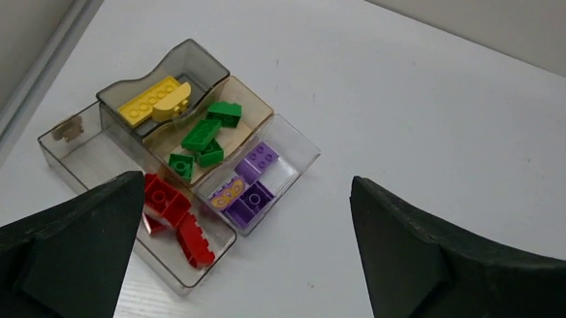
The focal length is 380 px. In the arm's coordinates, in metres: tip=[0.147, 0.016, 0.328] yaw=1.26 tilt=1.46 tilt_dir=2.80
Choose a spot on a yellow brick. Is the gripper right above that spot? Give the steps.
Yellow brick: at (137, 111)
Going straight down, the gripper lands at: (168, 309)
Offset right in the picture: about -0.075 m
Offset up in the picture: about 0.235 m
Picture right, in the arm's axes = (cos(yaw), sin(yaw)) = (cos(1.26), sin(1.26)) = (0.306, 0.952)
Picture up, in the arm's axes = (-sin(yaw), cos(yaw)) = (-0.952, 0.306)
Move = offset right * picture right + offset up * picture up = -0.075 * (0.306, 0.952) + 0.235 * (-0.952, 0.306) = (-0.247, 0.001) m
Goal = tip + move = (0.147, 0.016) + (-0.247, 0.001) = (-0.100, 0.017) m
Distance to move = sqrt((-0.247)^2 + 0.001^2) = 0.247 m
Lined up (within 0.02 m)? 0.247 >= 0.02, so no
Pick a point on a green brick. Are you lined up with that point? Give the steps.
Green brick: at (205, 130)
Going straight down, the gripper lands at: (168, 309)
Offset right in the picture: about 0.017 m
Offset up in the picture: about 0.218 m
Picture right, in the arm's axes = (cos(yaw), sin(yaw)) = (cos(1.26), sin(1.26)) = (0.306, 0.952)
Picture up, in the arm's axes = (-sin(yaw), cos(yaw)) = (-0.952, 0.306)
Move = offset right * picture right + offset up * picture up = 0.017 * (0.306, 0.952) + 0.218 * (-0.952, 0.306) = (-0.202, 0.083) m
Goal = tip + move = (0.147, 0.016) + (-0.202, 0.083) = (-0.055, 0.099) m
Distance to move = sqrt((-0.202)^2 + 0.083^2) = 0.218 m
Lined up (within 0.02 m)? 0.218 >= 0.02, so no
